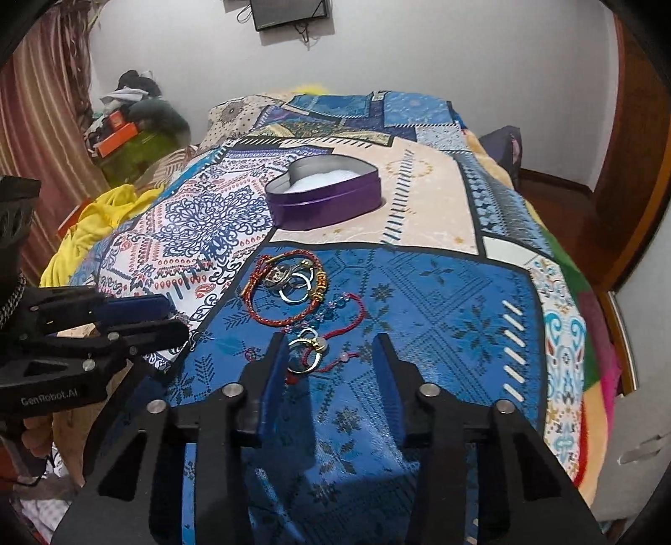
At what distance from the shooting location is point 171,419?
0.06 m

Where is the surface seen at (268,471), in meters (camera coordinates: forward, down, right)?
(0.091, 0.087, -0.026)

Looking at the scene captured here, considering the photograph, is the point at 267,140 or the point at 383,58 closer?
the point at 267,140

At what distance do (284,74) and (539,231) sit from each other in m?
1.51

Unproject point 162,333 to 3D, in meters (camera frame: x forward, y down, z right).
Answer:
(0.122, 0.032, -0.092)

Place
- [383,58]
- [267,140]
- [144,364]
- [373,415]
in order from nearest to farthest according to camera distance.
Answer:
[373,415], [144,364], [267,140], [383,58]

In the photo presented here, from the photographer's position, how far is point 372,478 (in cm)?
8.6

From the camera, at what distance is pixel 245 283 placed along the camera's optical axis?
0.18 meters

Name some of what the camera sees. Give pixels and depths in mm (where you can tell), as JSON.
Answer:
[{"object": "red bracelet", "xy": [285, 293]}, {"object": "purple heart tin", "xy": [325, 198], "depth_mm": 196}]

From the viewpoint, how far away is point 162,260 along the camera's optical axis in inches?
7.27

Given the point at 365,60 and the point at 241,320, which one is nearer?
the point at 241,320

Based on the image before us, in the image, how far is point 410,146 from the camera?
322mm

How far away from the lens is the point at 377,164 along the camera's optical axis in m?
0.28

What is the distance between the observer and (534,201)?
3.736ft

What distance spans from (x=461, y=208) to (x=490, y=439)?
19.0 centimetres

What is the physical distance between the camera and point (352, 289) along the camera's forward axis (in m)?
0.16

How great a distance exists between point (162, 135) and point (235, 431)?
1947 millimetres

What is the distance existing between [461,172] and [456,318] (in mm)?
200
